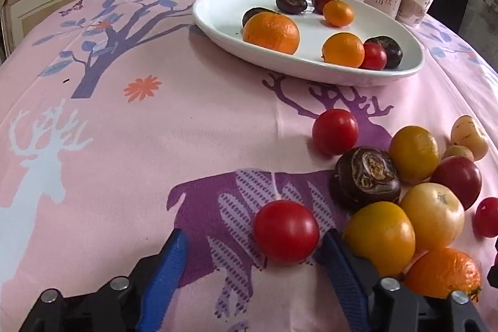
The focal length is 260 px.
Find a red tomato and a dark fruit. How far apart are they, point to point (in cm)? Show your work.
Red tomato: pixel (286, 233), depth ≈ 10.7 cm
Dark fruit: pixel (291, 3), depth ≈ 27.2 cm
Gap across the image ≈ 23.9 cm
Depth gap = 27.2 − 10.7 = 16.5 cm
Straight-line distance = √(gap across the image² + depth gap²) = √(23.9² + 16.5²) = 29.0 cm
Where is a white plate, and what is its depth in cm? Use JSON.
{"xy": [219, 9], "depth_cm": 25.1}
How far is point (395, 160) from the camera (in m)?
0.141
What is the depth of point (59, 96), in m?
0.178
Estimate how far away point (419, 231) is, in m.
0.106
